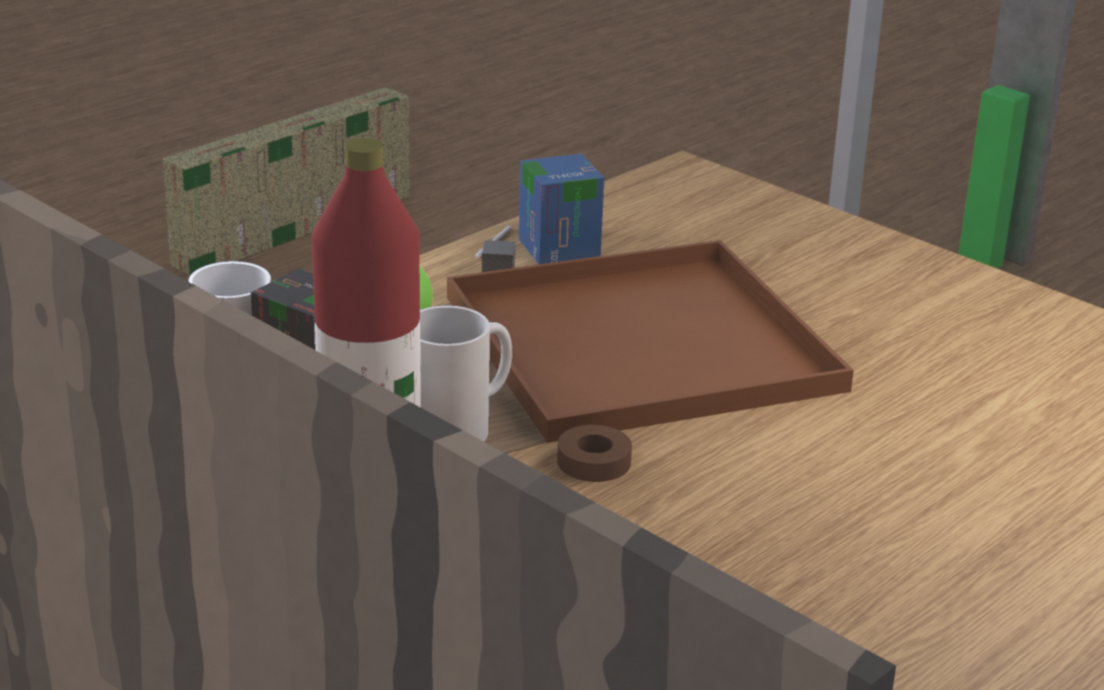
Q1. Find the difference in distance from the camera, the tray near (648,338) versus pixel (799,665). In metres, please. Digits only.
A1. 0.98

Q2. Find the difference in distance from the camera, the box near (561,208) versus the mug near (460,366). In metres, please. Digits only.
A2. 0.36

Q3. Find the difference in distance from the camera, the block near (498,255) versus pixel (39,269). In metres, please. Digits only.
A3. 0.67

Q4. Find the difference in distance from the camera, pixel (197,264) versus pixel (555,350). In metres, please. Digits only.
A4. 1.91

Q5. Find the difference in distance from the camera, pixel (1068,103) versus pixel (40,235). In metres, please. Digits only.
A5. 3.49

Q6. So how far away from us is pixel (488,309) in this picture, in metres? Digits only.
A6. 1.93

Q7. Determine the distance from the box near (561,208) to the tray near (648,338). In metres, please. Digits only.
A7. 0.20

